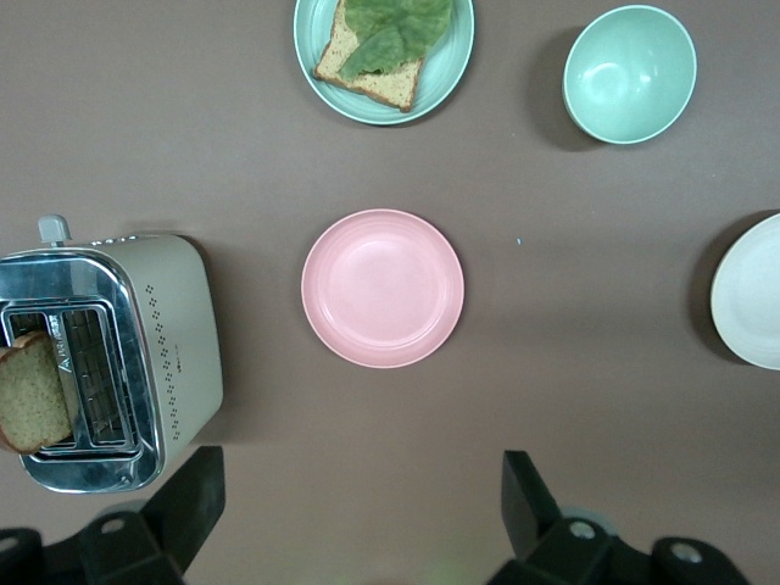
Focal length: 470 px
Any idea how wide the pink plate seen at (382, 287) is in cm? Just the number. 20
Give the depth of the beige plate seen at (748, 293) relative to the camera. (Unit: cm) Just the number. 56
